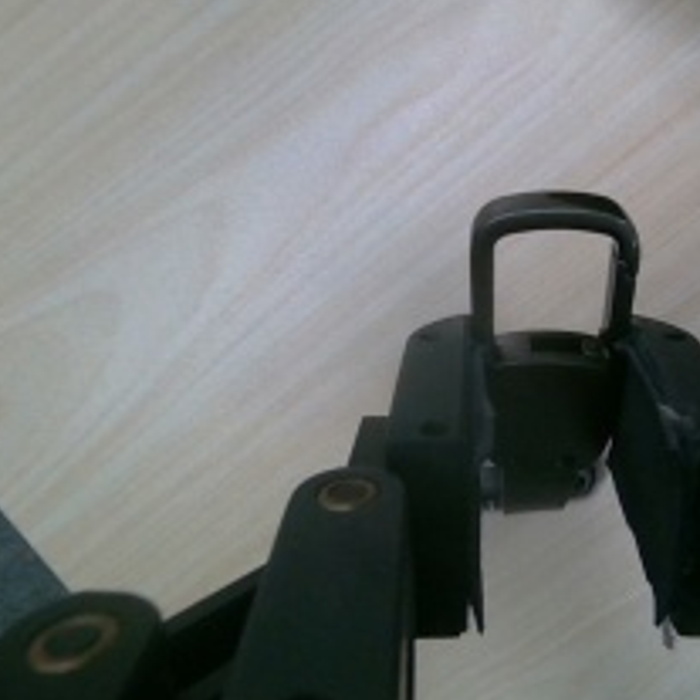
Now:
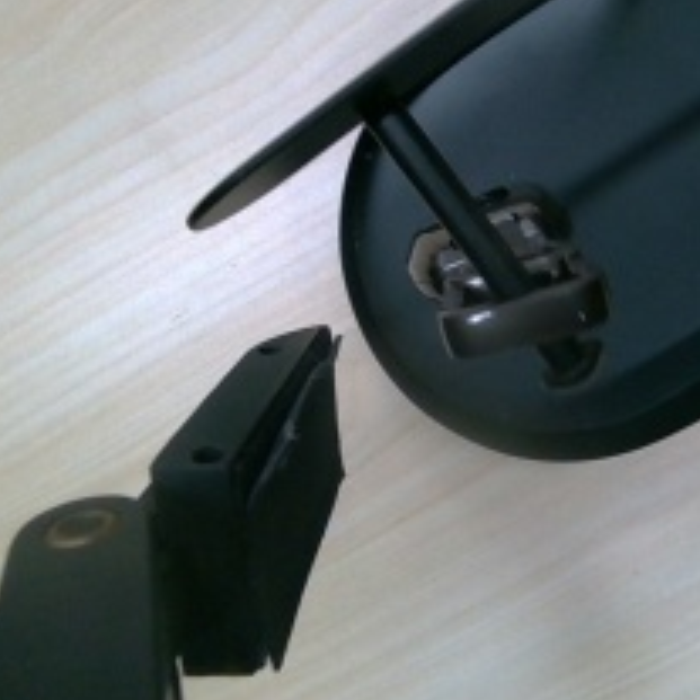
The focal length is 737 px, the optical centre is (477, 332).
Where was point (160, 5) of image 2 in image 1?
out of view
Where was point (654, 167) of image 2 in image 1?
out of view
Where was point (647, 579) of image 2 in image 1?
out of view
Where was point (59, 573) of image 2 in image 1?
on the gripper
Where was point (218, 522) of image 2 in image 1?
on the gripper
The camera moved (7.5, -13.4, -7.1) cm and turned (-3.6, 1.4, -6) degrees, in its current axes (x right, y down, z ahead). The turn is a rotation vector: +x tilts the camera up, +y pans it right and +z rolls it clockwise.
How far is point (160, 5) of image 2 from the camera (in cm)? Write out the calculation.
In image 1: out of view, so can't triangulate
Depth by eye ≈ 24.8 cm
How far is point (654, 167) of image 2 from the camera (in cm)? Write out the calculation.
In image 1: out of view, so can't triangulate
Depth by eye ≈ 26.0 cm
